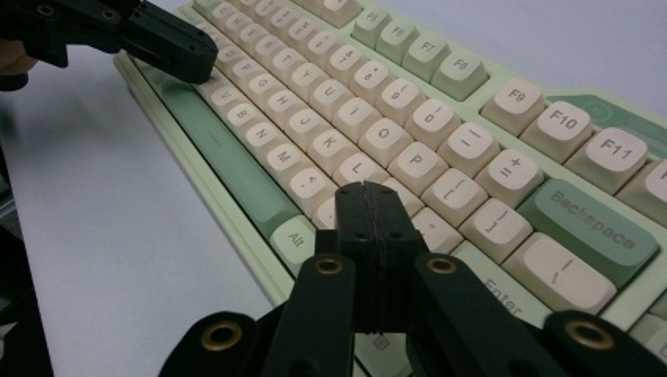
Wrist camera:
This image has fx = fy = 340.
Operator: If I'm looking through this camera, how far away is the green Backspace key? Reply in plain English.
Robot: The estimated depth of the green Backspace key from the camera is 109 mm.
Operator: Give your best guess for how wide the green Backspace key is. Reply in plain English.
Robot: The true width of the green Backspace key is 18 mm.
